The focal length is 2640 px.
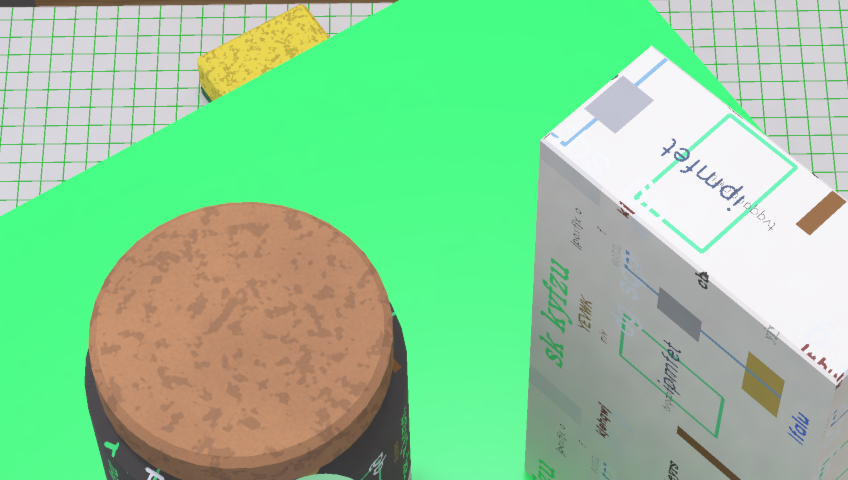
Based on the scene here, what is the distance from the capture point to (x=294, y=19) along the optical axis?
1.24 meters

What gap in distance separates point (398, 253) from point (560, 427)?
0.341 feet

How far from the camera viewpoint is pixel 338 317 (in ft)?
2.05

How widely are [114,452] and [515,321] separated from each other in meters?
0.19

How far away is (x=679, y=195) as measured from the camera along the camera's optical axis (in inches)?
23.65

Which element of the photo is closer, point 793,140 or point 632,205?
point 632,205

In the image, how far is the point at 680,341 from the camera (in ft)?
2.04

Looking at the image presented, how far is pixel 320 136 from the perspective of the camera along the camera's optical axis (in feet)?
2.69

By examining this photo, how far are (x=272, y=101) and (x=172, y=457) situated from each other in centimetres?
23.7

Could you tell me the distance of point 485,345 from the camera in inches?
30.72

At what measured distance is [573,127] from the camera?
0.61 meters

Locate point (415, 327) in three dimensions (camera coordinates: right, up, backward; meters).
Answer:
(-0.003, -0.026, -0.784)

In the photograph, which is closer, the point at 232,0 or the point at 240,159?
the point at 240,159

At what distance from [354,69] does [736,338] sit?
0.861ft

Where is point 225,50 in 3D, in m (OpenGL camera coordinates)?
(-0.093, 0.089, -1.234)

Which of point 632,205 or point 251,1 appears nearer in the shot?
point 632,205

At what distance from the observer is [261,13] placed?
1.28 meters
